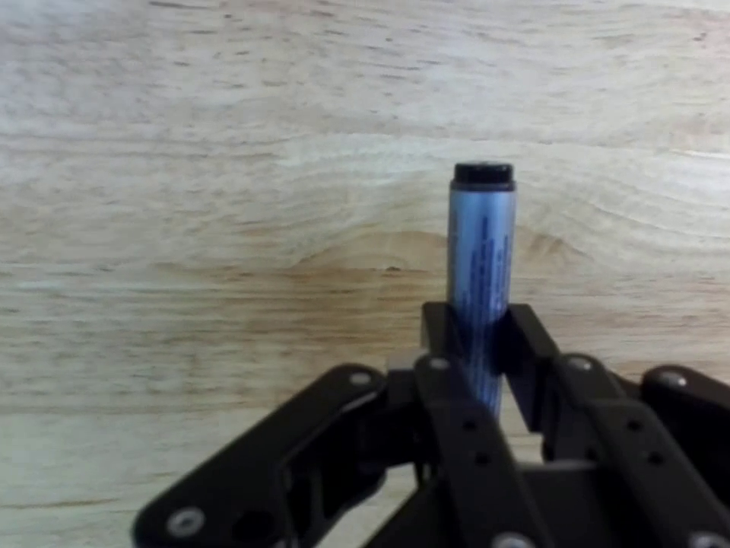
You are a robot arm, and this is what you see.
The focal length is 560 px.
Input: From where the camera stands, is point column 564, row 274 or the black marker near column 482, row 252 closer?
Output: The black marker near column 482, row 252.
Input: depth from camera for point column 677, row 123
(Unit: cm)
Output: Around 21.4cm.
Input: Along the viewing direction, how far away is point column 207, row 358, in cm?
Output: Around 21.9cm.
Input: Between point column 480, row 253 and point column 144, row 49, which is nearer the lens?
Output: Point column 480, row 253.
